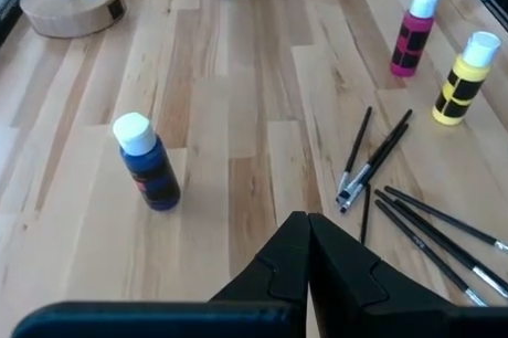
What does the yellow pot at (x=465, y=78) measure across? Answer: Around 1.2 inches
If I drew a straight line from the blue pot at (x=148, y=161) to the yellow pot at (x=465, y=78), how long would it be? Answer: Around 12.1 inches
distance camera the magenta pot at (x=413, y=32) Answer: Around 15.8 inches
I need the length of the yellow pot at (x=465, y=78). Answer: Around 3.9 inches
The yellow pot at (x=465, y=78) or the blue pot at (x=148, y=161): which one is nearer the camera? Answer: The blue pot
